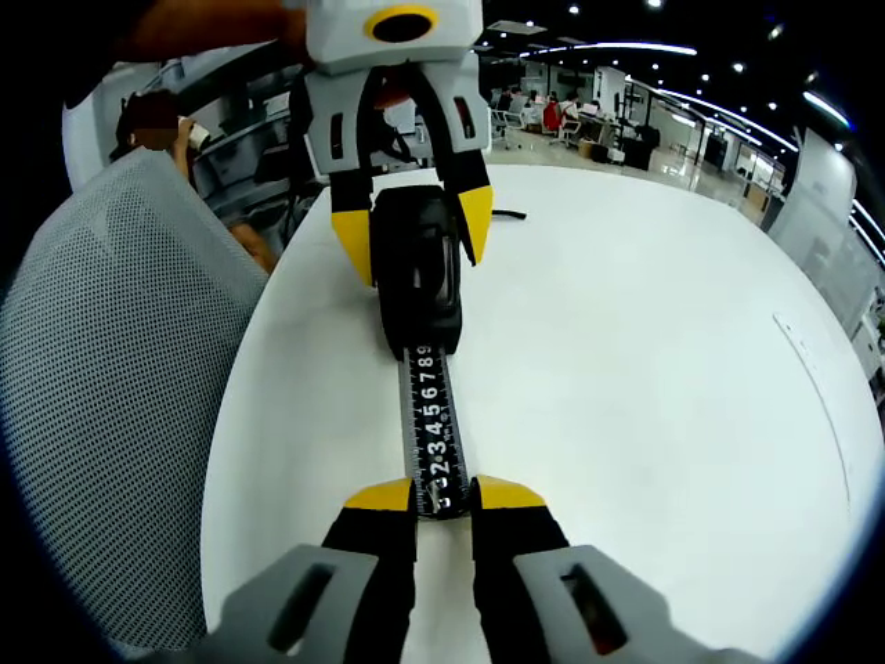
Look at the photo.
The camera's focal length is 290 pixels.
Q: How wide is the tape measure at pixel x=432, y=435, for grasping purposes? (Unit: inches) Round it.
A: about 1 in
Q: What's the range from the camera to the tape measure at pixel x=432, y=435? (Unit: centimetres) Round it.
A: about 13 cm
